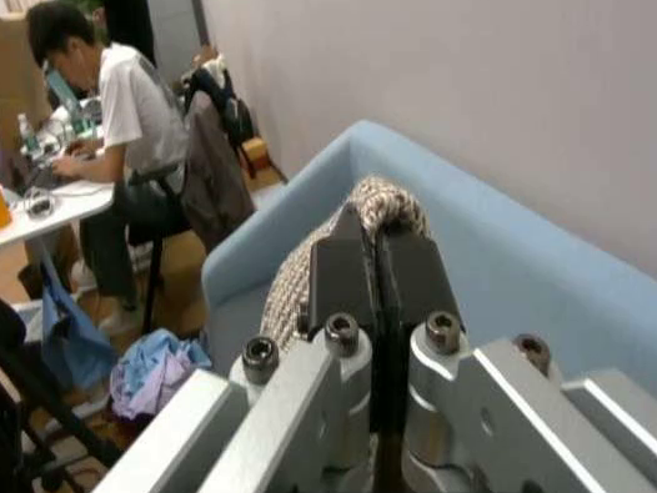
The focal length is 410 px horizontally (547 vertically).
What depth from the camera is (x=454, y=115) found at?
3.674 ft

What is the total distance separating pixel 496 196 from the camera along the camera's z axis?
96.4cm

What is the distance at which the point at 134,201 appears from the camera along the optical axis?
1.797 metres

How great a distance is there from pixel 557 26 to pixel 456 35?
0.299m

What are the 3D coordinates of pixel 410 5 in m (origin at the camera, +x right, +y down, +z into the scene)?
(0.240, -0.533, 1.178)

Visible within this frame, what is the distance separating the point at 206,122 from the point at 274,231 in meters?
0.602

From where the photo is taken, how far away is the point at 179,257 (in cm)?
242.3

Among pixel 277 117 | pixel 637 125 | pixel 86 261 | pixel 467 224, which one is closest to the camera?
pixel 637 125

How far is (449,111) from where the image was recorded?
3.723ft

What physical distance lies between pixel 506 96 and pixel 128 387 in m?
1.371

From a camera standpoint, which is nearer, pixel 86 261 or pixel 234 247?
pixel 234 247

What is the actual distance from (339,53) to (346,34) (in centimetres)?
10.6

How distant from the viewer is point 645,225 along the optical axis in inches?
28.16

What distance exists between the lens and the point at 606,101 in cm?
72.3

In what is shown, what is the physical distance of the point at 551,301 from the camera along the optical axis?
0.773 meters

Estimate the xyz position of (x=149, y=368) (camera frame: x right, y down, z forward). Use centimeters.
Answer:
(-64.2, 32.6, 144.7)

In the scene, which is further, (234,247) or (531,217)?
(234,247)
